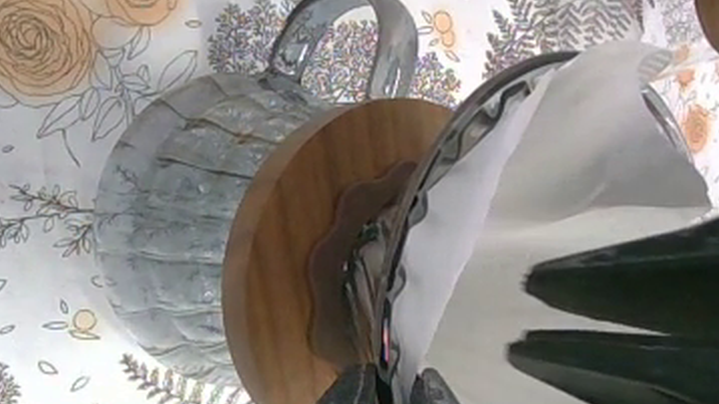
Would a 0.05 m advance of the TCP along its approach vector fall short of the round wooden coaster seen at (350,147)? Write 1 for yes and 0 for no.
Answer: 1
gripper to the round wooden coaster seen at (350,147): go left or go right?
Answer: left
